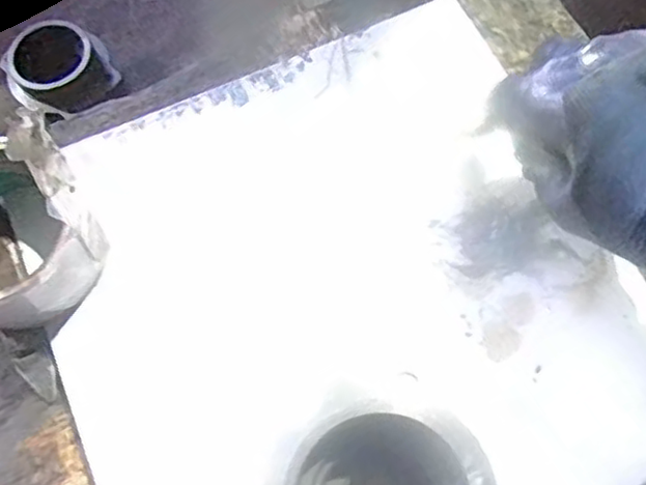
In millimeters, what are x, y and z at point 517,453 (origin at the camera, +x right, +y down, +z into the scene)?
(96, 103, 333)

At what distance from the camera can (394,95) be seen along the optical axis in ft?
1.337

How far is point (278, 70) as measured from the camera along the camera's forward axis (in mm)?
414

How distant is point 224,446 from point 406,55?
24.9 cm

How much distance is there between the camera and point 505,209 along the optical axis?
1.250 feet

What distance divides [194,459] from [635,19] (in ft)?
2.230

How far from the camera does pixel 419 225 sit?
0.377m

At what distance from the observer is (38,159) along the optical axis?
0.267 metres

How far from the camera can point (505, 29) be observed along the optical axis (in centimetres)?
43.2

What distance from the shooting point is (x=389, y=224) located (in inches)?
15.00

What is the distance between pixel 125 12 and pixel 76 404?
0.546m

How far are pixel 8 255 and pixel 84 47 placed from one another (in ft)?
1.245

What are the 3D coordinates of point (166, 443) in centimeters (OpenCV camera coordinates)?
(-7.8, 10.0, 34.0)

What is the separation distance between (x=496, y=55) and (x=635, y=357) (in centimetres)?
19.7

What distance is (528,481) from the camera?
1.072 ft

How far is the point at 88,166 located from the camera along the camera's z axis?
1.276 feet

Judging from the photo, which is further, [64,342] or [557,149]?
[64,342]

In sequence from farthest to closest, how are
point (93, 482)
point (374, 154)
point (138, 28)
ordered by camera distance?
point (138, 28) > point (374, 154) > point (93, 482)

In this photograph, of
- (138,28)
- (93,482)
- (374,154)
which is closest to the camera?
(93,482)

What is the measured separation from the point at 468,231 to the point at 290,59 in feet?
0.497

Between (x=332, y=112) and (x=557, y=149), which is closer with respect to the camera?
(x=557, y=149)

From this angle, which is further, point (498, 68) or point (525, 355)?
point (498, 68)

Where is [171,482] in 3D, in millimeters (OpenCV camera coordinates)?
(-74, 117, 333)
